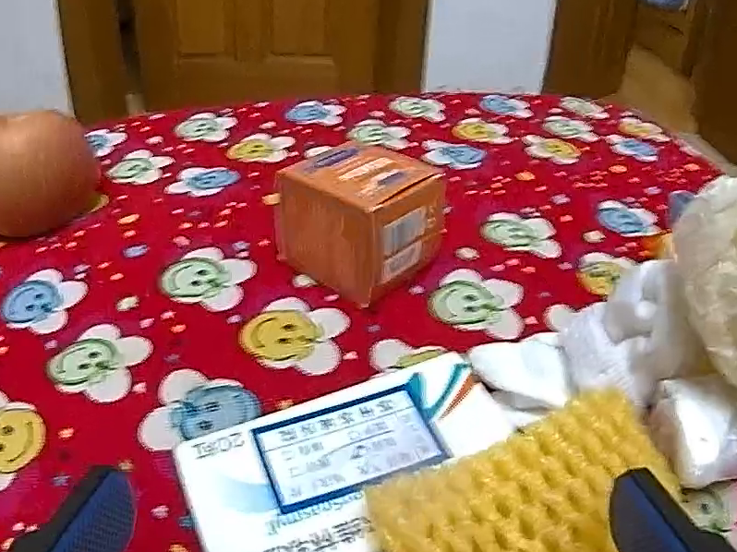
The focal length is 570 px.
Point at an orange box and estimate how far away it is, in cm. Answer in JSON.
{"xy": [360, 214], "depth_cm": 19.4}
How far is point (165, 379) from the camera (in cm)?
18.4
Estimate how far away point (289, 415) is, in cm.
15.2
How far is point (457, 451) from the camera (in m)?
0.146
